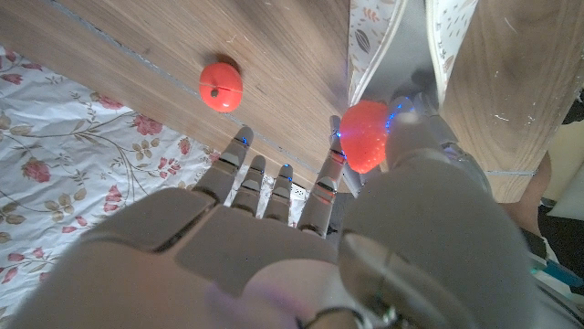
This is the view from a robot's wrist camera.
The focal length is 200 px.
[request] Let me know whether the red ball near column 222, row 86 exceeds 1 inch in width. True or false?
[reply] True.
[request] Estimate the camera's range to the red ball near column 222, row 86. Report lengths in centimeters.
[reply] 25.9
